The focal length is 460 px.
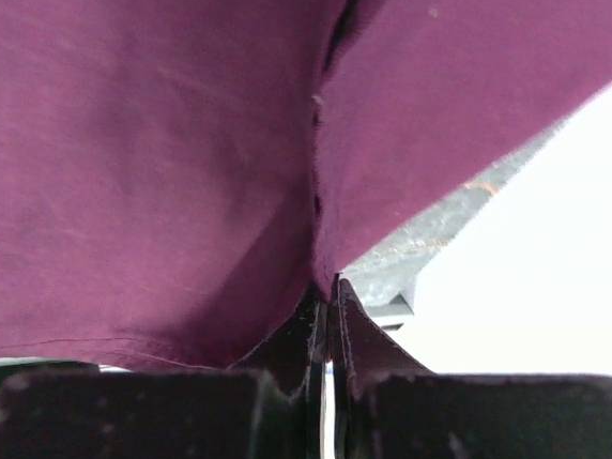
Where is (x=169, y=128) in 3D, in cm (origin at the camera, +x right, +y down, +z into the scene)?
(-3.4, -2.5, 11.9)

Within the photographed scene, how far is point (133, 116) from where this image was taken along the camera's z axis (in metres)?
0.111

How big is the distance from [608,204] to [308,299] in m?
0.209

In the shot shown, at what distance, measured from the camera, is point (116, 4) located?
9.1 cm

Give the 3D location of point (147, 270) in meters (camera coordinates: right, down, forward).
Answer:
(-0.051, 0.013, 0.153)

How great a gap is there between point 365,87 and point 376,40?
1.7 centimetres

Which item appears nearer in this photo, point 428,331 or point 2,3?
point 2,3

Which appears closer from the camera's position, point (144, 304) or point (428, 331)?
point (144, 304)

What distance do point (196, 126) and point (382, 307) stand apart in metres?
0.221

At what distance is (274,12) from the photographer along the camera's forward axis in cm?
10.9

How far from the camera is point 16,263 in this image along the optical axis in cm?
12.6

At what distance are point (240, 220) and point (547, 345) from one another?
0.704ft

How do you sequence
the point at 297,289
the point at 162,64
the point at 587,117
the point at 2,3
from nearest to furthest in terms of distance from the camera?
1. the point at 2,3
2. the point at 162,64
3. the point at 297,289
4. the point at 587,117

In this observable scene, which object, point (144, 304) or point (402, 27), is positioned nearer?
point (402, 27)

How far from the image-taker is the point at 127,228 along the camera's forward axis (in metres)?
0.136

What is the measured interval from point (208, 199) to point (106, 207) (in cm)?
2.9

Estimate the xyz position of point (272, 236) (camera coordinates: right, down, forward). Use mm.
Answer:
(-12, 3, 169)

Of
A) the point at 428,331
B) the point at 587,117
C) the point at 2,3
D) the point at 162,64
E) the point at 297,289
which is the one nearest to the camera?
the point at 2,3

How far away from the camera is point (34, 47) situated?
0.297ft

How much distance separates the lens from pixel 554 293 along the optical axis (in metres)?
0.264

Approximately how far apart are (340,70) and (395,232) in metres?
0.114

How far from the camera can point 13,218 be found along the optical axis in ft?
0.382

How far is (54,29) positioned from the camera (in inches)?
3.52
